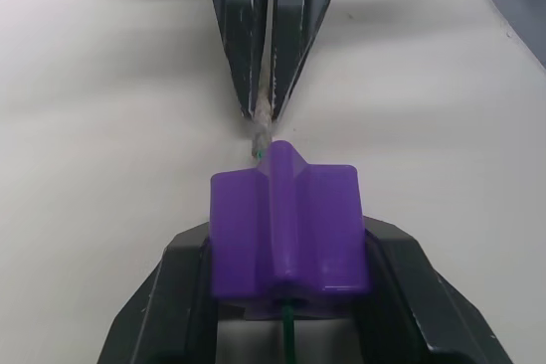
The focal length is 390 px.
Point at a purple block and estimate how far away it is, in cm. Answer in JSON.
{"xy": [288, 228], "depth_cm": 7.2}
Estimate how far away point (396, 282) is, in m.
0.064
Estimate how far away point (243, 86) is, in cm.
10.7
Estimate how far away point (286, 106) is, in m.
0.120
